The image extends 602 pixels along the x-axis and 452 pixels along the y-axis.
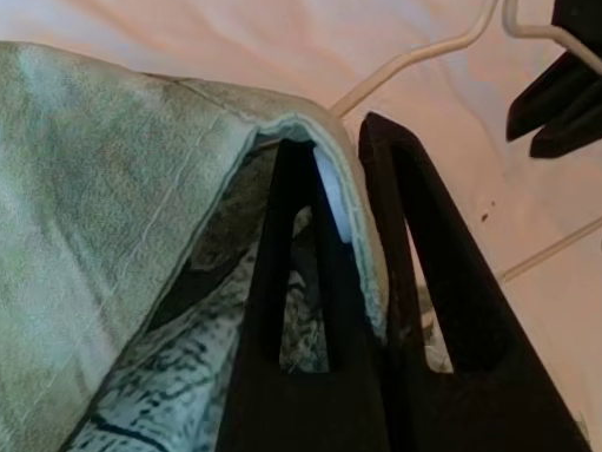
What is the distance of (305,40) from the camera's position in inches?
17.06

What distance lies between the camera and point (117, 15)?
398mm

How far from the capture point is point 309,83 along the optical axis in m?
0.426

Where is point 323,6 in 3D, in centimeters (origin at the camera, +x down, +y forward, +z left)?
(-12.8, 44.5, -1.3)

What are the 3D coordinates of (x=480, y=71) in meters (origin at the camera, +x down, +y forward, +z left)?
(-0.095, 0.469, -0.109)

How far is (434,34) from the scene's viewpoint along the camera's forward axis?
0.466 metres

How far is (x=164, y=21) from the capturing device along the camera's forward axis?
406 mm

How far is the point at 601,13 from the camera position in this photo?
0.929 ft

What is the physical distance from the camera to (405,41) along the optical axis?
456 mm

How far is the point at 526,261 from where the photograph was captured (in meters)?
0.434

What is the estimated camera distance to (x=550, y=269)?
1.437 ft
